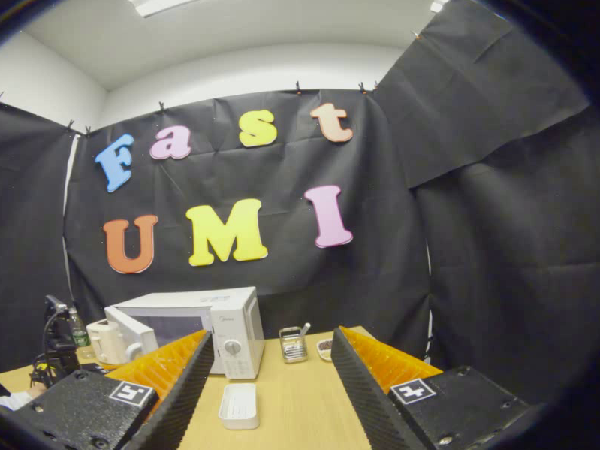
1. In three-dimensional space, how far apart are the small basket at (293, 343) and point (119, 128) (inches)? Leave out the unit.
61.8
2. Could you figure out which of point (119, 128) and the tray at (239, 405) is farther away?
point (119, 128)
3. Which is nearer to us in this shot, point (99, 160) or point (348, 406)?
point (348, 406)
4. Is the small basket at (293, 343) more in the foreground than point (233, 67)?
yes
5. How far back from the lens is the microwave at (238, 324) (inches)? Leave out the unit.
20.2
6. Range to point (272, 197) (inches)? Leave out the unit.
42.6
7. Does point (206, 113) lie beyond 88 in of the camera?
no
